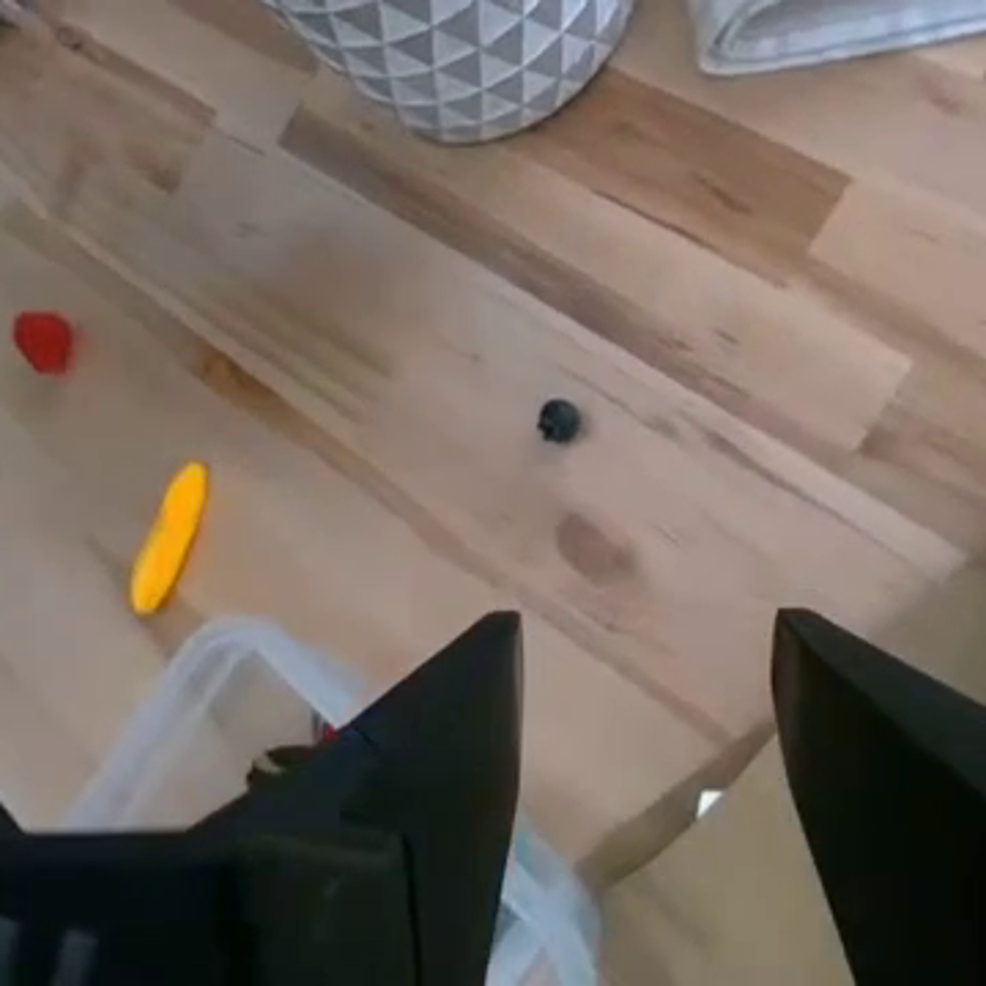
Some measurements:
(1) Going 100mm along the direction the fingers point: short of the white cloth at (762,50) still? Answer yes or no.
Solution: Yes
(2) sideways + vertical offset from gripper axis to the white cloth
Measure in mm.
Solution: Move the gripper 53mm to the right and 91mm up.
